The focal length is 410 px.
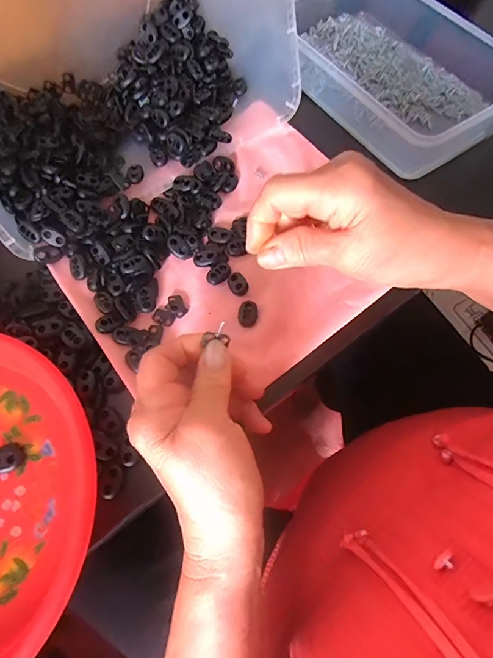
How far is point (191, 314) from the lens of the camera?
0.329 m

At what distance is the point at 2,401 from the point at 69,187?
7.09 inches

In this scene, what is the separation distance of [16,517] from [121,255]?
20.1 centimetres

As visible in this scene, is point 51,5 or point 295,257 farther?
point 51,5

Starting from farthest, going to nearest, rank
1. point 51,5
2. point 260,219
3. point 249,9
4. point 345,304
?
point 249,9 > point 51,5 > point 345,304 > point 260,219

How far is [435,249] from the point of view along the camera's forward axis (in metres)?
0.226

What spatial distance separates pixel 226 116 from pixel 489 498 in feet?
1.234

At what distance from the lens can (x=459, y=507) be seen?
0.233 meters

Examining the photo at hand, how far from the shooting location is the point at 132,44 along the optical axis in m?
0.395

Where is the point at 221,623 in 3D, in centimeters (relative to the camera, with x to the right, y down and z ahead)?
(-1.3, 15.4, 21.2)

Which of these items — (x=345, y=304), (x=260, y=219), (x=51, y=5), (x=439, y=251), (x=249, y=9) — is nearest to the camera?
(x=439, y=251)

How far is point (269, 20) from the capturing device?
41.6 cm

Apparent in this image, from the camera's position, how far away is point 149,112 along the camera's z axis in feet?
1.268

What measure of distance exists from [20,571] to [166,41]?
45.2 cm

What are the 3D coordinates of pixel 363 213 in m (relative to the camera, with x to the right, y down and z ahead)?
(0.062, -0.061, 0.215)

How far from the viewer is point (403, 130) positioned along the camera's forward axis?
1.077ft

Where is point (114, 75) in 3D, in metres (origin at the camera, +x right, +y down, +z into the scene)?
(-0.131, -0.252, 0.404)

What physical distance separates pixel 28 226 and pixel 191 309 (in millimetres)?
152

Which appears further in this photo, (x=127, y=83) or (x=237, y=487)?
(x=127, y=83)

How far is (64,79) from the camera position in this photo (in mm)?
388

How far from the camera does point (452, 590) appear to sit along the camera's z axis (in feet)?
0.645

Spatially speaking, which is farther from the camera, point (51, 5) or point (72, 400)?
point (51, 5)

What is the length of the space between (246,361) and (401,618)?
0.176 metres
